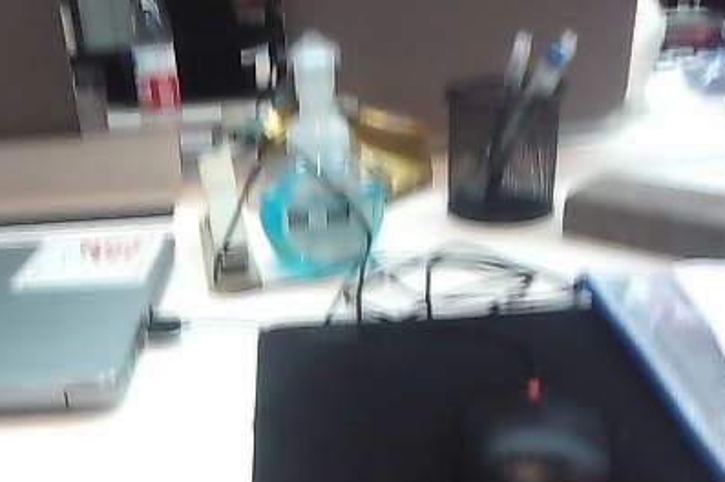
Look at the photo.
If the frame stays fixed, which way must the picture move to put the dark mouse in the centre, right or left?
left
For the dark mouse to be deleted by the crop, which half of the frame should be trimmed off, left or right?
right
With the camera turning leftward, would whatever is at the centre of the current view leave the shot later or earlier than the pen holder at (501, 170)?
later
